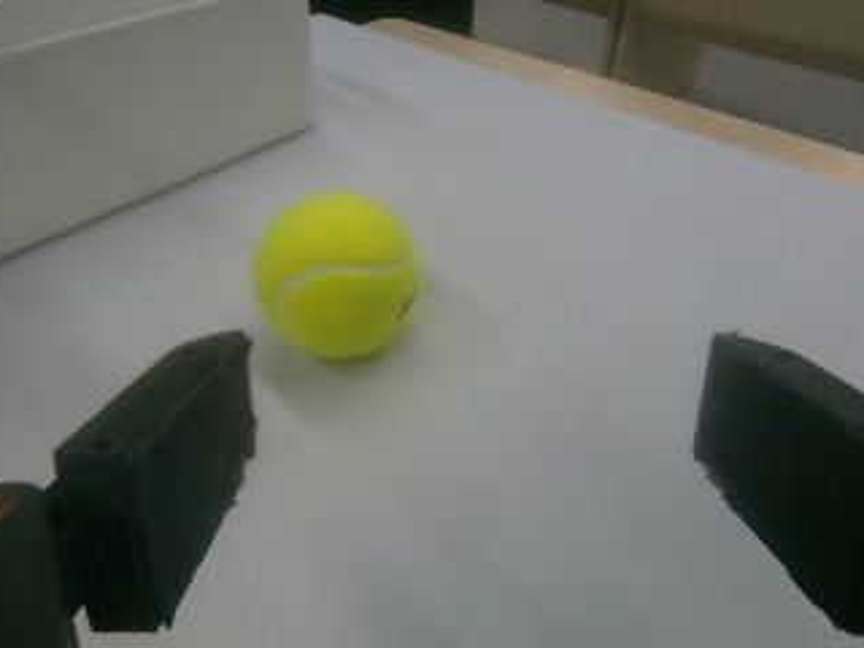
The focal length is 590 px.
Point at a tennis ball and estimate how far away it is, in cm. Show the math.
Pixel: (333, 257)
Endpoints: (252, 275), (417, 275)
Size in pixels = 417 - 252 = 165 px
Physical size: about 6.4 cm
Distance = focal length * physical size / size in pixels = 590 * 6.4 / 165 = 22.9 cm
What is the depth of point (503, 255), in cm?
30.6
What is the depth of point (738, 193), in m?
0.35
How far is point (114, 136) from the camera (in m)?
0.31
